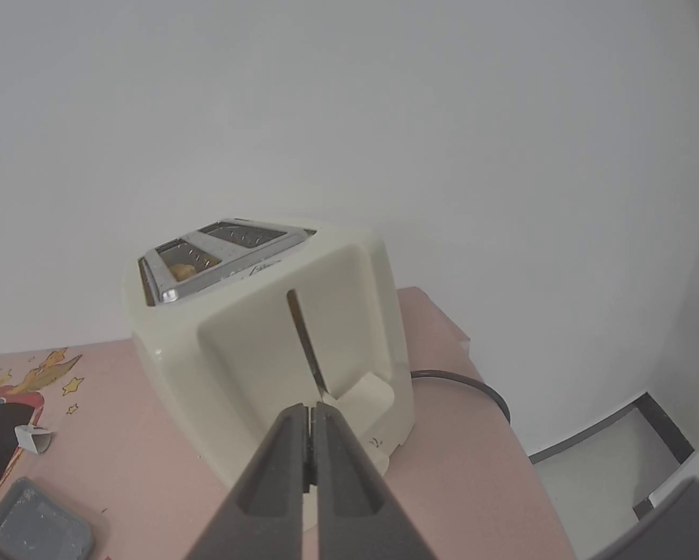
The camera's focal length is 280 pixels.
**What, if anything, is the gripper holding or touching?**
The gripper fingers are at the toaster's lever, although it is not clear whether they are touching it.

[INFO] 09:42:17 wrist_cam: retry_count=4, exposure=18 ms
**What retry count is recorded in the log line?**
The recorded retry count is 4.

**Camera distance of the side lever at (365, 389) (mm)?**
136 mm

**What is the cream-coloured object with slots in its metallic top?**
A toaster

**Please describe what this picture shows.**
A cream-coloured toaster stands on a pink surface against a pale wall, with a dark cable behind it, a grey object at the lower left and dark gripper fingers in the foreground.

